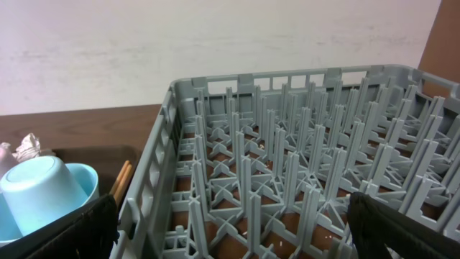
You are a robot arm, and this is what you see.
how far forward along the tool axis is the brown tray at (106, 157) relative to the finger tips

approximately 28.1 centimeters

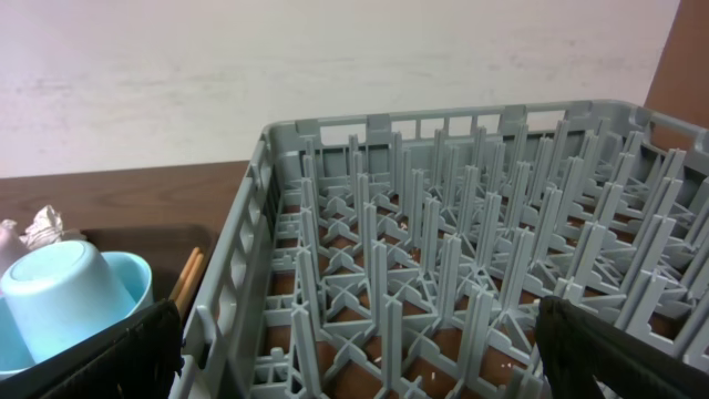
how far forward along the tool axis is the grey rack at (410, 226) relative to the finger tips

approximately 26.6 centimeters

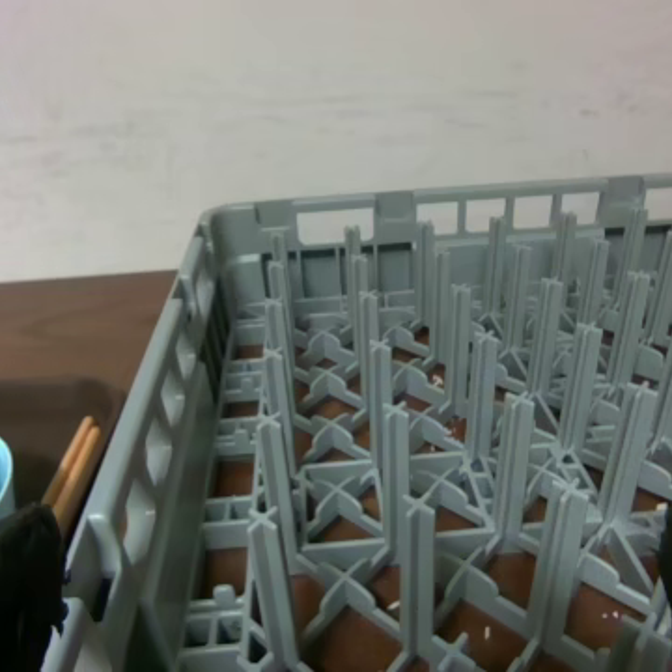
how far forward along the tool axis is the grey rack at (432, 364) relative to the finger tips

approximately 30.9 centimeters

